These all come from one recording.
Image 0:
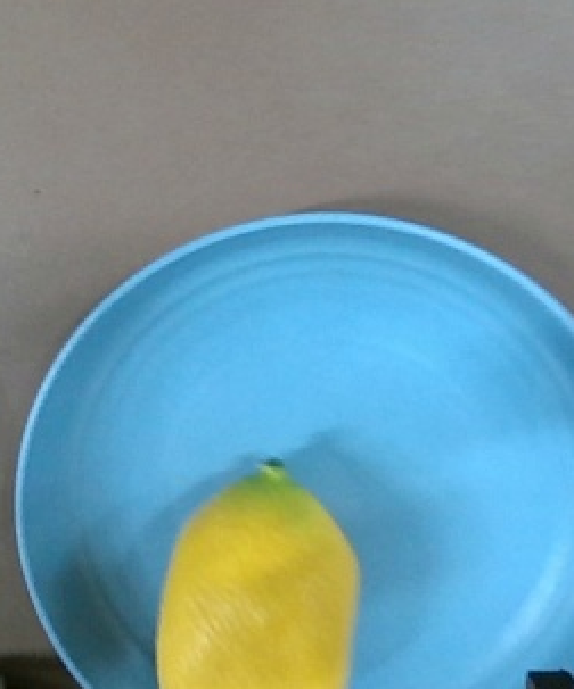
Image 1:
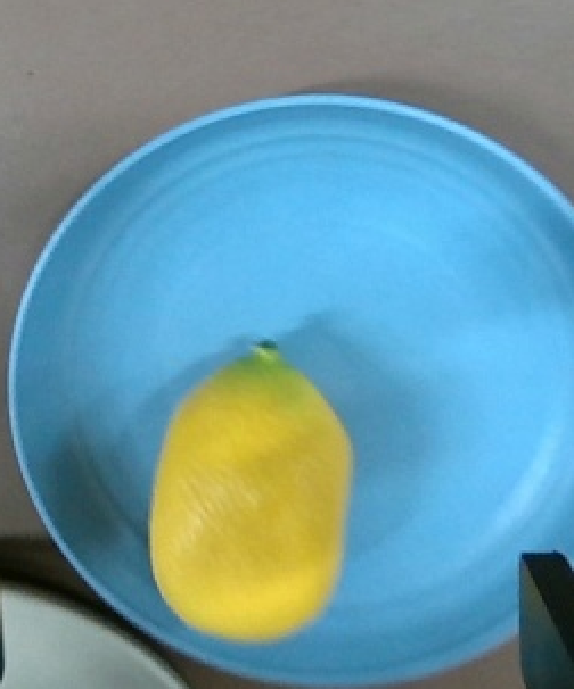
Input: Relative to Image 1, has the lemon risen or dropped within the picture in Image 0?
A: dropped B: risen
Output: A
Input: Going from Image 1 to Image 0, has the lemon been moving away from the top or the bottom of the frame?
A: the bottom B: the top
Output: B
